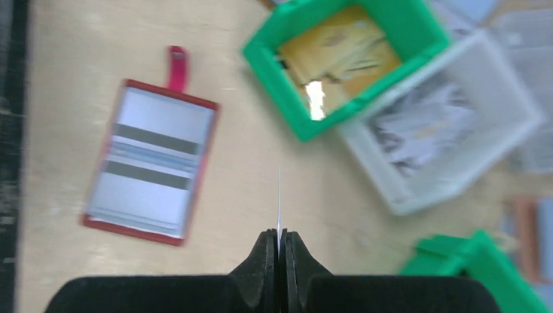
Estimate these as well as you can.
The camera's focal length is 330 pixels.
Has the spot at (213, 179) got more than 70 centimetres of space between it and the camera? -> no
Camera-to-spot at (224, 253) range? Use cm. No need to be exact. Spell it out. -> thirty-five centimetres
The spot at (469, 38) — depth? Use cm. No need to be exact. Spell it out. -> thirty-four centimetres
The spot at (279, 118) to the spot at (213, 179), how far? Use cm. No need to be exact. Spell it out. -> ten centimetres
